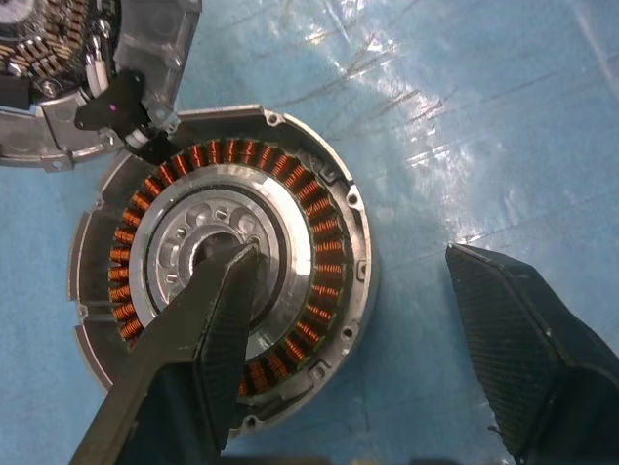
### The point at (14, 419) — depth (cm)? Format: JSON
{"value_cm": 15.5}

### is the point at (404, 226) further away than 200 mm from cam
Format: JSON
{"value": false}

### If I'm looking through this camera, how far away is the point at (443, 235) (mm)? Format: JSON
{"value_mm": 115}

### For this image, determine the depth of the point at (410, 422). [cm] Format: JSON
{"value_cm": 11.0}

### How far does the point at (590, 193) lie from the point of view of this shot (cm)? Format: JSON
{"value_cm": 10.6}

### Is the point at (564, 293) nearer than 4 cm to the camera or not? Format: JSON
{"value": false}

